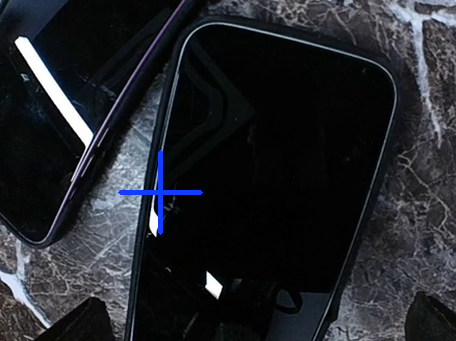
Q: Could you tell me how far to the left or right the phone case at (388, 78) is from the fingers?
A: 40 mm right to line up with the phone case at (388, 78).
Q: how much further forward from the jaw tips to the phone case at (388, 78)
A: I'd say 41 mm.
